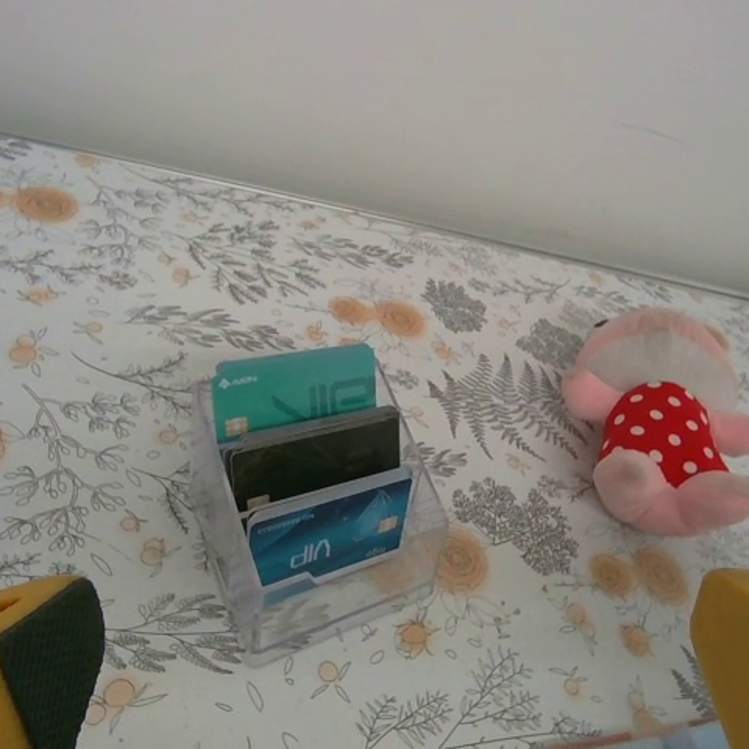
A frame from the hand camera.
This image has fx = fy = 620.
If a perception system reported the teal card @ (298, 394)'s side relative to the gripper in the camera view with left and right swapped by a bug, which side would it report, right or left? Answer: right
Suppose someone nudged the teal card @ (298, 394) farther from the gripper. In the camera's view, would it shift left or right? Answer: left
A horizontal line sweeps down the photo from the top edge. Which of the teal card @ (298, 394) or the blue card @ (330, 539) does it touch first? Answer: the teal card
